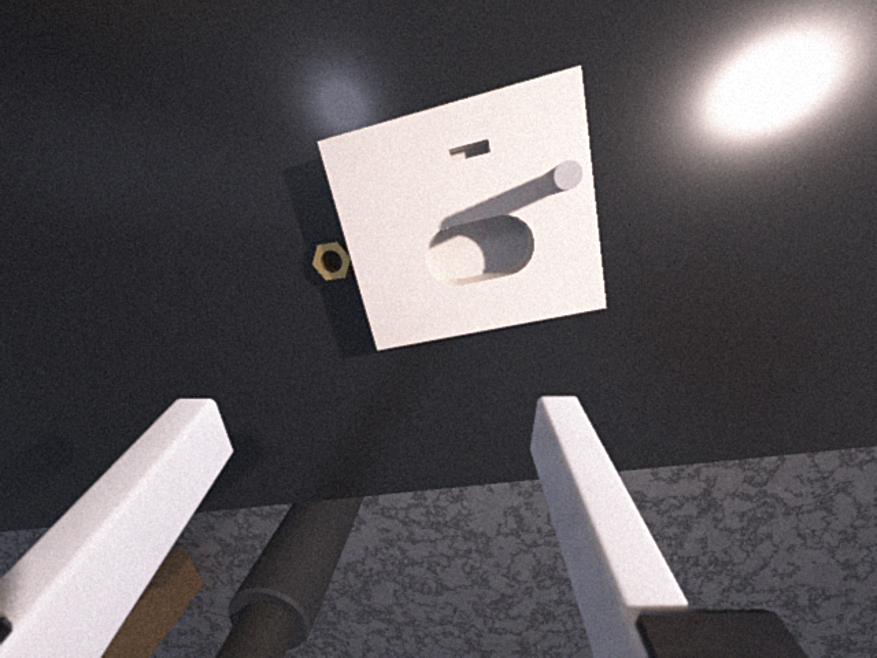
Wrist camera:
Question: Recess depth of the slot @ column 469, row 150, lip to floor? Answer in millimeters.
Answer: 14

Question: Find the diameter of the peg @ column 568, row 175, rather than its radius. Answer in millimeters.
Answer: 13

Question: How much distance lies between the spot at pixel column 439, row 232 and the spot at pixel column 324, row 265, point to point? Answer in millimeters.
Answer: 90

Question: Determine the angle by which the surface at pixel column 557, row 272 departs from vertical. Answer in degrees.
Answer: 90

